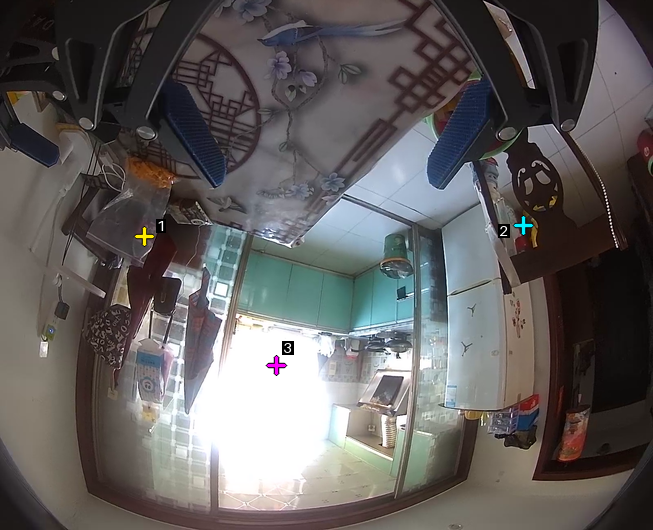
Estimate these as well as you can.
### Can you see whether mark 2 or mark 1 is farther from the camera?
mark 2

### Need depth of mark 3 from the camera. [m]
2.93

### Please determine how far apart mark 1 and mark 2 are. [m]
2.26

